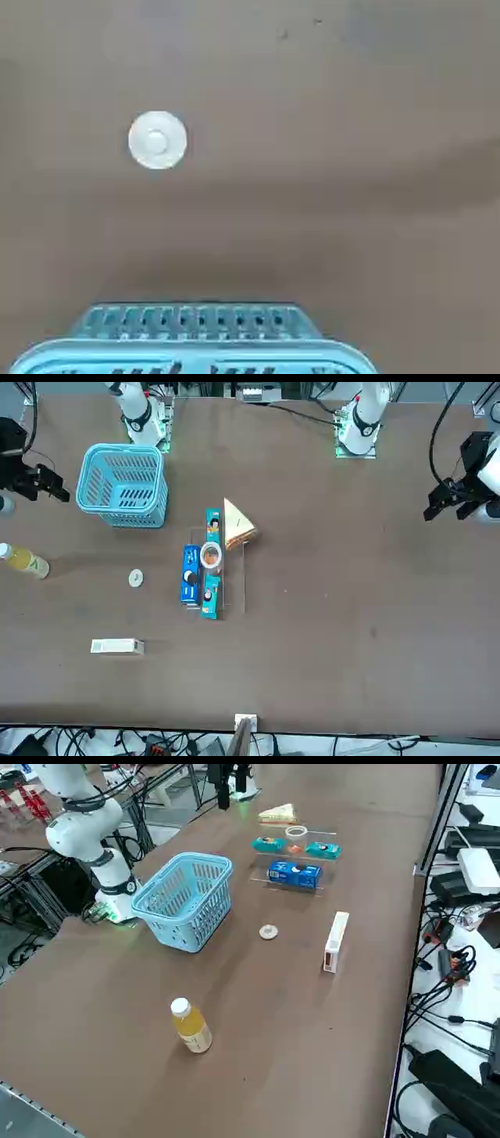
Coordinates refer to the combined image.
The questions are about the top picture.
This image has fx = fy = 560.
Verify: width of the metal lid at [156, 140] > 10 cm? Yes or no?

no

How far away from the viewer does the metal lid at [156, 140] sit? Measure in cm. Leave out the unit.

56.6

